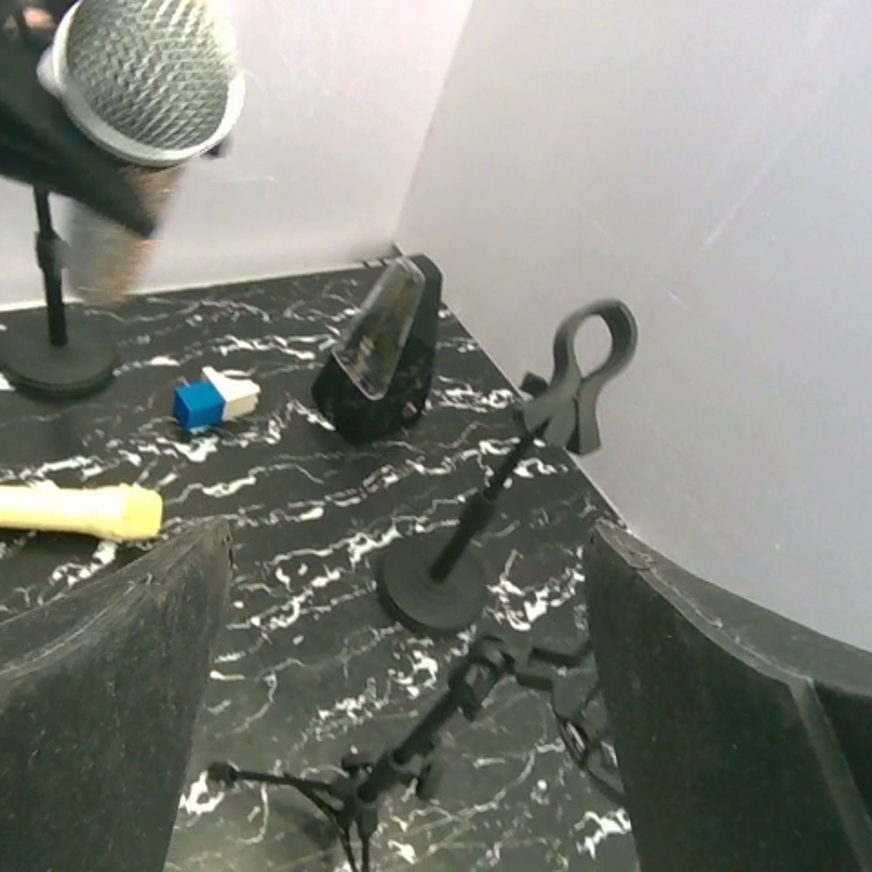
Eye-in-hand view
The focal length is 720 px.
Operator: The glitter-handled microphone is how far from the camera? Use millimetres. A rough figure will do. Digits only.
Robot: 204
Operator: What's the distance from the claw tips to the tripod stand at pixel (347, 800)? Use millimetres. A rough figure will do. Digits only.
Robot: 389
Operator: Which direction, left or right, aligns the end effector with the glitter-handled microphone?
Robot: left
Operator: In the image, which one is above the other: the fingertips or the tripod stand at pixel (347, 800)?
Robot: the fingertips
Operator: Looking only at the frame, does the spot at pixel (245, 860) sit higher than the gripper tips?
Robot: no
